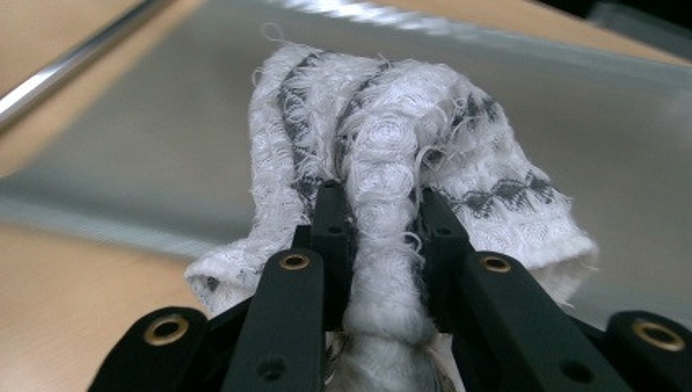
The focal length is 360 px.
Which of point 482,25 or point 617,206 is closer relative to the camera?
point 617,206

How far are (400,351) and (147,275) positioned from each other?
108 millimetres

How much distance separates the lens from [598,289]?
0.162 meters

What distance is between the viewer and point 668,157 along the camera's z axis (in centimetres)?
23.8

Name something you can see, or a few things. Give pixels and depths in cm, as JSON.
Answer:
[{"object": "bunched white-and-grey cloth", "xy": [408, 155], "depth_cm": 9.7}]

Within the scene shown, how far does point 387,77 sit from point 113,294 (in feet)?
0.415

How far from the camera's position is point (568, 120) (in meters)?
0.251

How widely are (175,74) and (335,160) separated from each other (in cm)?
16.9

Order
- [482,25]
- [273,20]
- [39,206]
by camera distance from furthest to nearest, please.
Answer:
1. [482,25]
2. [273,20]
3. [39,206]

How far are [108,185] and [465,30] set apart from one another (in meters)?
0.311

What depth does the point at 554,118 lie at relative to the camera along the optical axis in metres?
0.249

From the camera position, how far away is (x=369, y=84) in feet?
0.379

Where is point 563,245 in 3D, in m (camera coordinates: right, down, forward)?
(0.065, 0.015, 0.104)

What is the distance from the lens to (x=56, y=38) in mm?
229

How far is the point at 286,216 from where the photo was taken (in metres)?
0.103

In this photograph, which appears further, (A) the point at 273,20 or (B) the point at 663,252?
(A) the point at 273,20

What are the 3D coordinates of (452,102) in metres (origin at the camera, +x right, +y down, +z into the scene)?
(0.034, -0.029, 0.111)

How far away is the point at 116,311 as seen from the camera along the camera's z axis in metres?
0.128
